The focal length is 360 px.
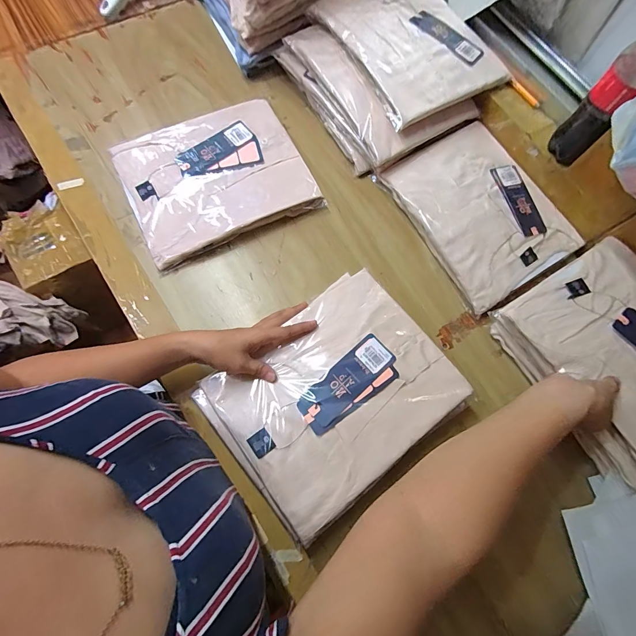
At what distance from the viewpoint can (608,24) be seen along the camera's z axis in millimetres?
456

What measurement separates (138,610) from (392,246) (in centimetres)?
48.7

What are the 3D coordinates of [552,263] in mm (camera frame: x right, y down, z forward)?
(345, -80, 523)

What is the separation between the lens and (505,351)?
498 mm

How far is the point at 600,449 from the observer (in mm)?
441

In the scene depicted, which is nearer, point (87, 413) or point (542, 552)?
point (87, 413)

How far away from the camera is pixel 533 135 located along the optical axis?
527 millimetres

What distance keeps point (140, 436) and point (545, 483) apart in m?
0.48

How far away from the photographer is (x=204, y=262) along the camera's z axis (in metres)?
0.50

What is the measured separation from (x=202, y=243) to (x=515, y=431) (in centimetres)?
42.7

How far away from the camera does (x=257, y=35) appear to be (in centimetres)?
54.7

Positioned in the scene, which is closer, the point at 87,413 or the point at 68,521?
the point at 68,521

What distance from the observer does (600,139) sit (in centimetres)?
45.6

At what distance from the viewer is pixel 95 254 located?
49.6cm

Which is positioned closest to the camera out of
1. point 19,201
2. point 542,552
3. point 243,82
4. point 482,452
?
point 482,452

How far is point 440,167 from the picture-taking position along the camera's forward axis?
539 mm

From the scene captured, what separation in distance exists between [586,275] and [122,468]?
0.56 m

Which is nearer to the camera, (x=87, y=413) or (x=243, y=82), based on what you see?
(x=87, y=413)

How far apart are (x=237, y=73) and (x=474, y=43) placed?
38.2 centimetres

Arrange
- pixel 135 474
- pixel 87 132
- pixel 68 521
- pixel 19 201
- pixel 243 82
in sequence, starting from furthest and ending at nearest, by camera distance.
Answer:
1. pixel 19 201
2. pixel 243 82
3. pixel 87 132
4. pixel 135 474
5. pixel 68 521

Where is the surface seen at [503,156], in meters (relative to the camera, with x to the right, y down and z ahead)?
(0.291, -0.254, 0.559)

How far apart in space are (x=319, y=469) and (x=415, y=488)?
0.415 ft

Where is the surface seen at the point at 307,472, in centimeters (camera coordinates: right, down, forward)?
(-1.1, 16.9, 39.0)
